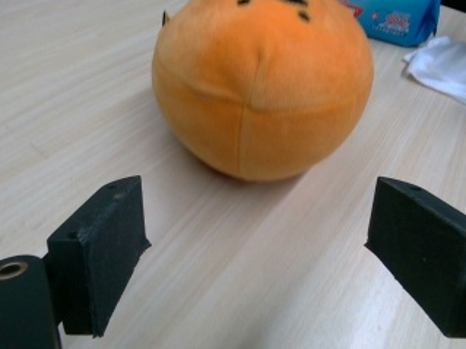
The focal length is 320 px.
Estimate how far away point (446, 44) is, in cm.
31.2
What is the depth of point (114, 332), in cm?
14.2
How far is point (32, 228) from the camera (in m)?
0.169
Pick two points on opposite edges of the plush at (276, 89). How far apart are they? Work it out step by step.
Actual size ≈ 11.1 cm
Opposite edges: (154, 89), (370, 89)
Size in the image = 370 − 154 = 216 px
